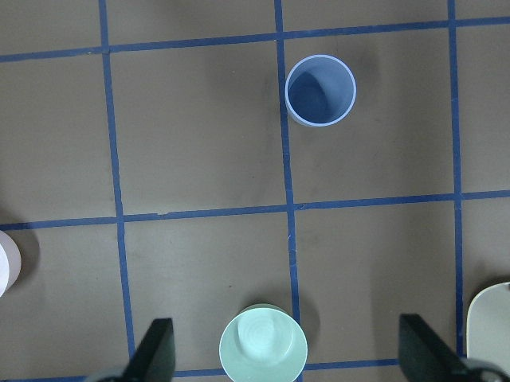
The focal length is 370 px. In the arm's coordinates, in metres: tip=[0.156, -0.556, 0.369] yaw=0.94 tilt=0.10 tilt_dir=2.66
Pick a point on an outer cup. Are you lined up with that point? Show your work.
Outer cup: at (319, 83)
Spot straight below the gripper: (270, 227)
Gap right in the picture ≈ 0.070 m
Gap up in the picture ≈ 0.195 m
Picture right, in the arm's axes = (cos(yaw), sin(yaw)) = (cos(0.94), sin(0.94)) = (0.590, 0.808)
Picture up, in the arm's axes = (-sin(yaw), cos(yaw)) = (-0.808, 0.590)
Move = gap right * picture right + gap up * picture up = 0.070 * (0.590, 0.808) + 0.195 * (-0.808, 0.590) = (-0.116, 0.172) m
Goal = tip + move = (0.156, -0.556) + (-0.116, 0.172) = (0.040, -0.384) m
Length of the move = sqrt((-0.116)^2 + 0.172^2) = 0.207 m
Lined up (within 0.02 m)? 0.207 >= 0.02, so no
